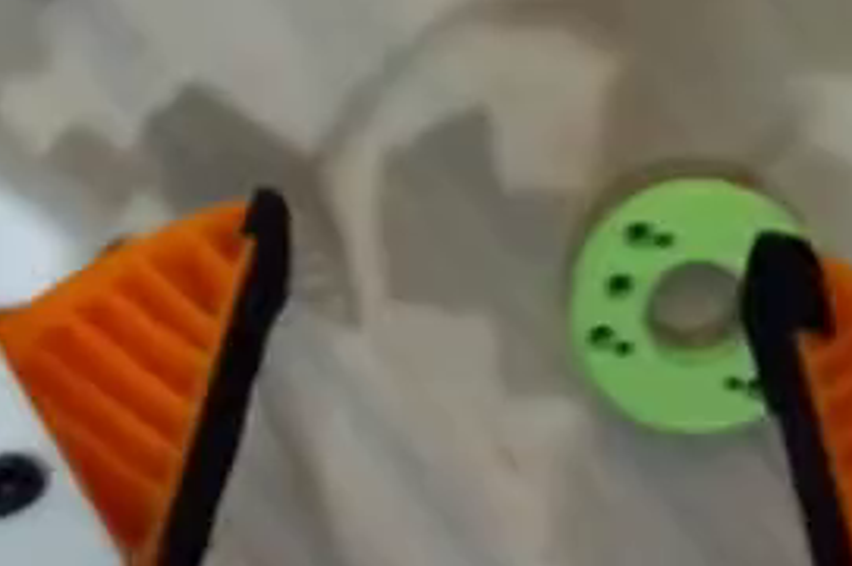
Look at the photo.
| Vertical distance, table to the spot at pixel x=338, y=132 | 0 millimeters |
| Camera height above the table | 403 millimeters |
